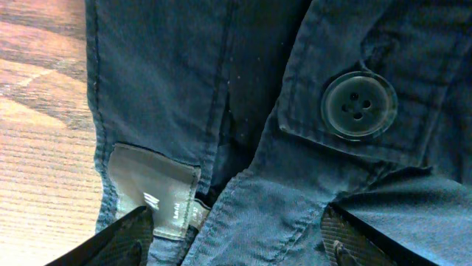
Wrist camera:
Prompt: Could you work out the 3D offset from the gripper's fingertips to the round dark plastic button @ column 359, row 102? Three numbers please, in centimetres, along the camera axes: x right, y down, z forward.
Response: (3.4, -4.2, -3.0)

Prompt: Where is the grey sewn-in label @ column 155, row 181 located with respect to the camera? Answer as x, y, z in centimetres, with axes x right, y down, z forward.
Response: (-2.9, 1.7, 8.4)

